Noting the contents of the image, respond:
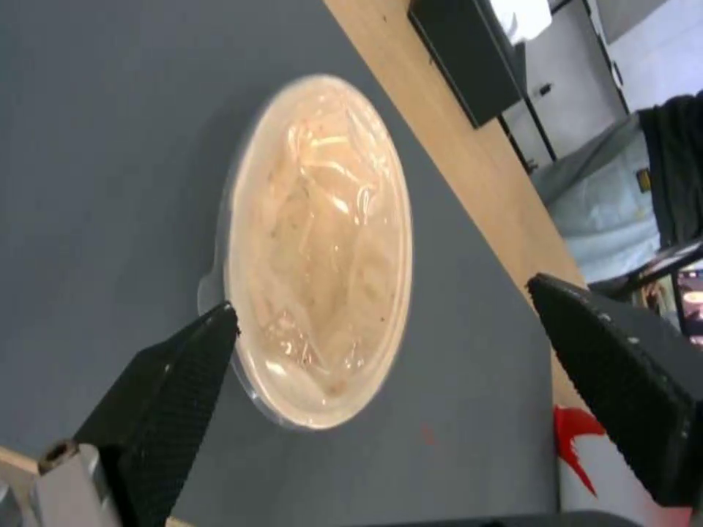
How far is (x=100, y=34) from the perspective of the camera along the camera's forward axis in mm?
227

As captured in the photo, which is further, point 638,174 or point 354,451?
point 638,174

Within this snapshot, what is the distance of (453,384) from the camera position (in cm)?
42.1

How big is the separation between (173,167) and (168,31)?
3.19 inches

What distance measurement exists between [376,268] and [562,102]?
2.88 m

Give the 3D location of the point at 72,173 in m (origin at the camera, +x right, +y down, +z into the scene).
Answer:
(-0.161, -0.040, 0.203)

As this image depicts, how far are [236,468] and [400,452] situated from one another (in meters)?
0.17

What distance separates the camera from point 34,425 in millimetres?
172

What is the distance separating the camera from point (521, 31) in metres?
0.56

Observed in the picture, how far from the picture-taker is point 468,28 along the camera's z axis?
0.53m

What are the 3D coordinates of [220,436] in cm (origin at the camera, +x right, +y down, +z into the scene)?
(-8.5, 8.4, 23.0)

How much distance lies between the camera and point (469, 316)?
47.9 cm

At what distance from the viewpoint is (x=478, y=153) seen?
62.5 centimetres

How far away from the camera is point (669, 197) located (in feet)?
3.31

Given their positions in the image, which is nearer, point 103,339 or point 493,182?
point 103,339

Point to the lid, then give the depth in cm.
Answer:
(318, 248), 29.0 cm

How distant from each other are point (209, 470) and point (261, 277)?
98 mm
